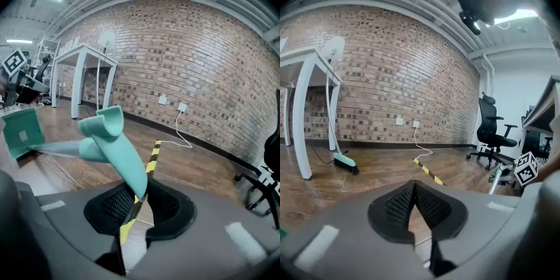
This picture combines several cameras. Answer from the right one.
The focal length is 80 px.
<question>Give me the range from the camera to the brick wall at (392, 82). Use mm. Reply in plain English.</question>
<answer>856 millimeters, roughly.</answer>
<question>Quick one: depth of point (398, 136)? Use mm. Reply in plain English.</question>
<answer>Point (398, 136) sits about 1079 millimeters away.</answer>
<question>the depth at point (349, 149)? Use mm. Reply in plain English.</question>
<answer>Somewhere near 767 millimeters.</answer>
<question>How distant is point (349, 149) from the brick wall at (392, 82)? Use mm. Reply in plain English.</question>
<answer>Straight line: 964 millimeters.</answer>
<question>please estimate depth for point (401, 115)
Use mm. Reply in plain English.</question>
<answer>It's about 1033 millimeters away.</answer>
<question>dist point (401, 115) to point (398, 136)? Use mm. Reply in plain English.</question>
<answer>About 281 millimeters.</answer>
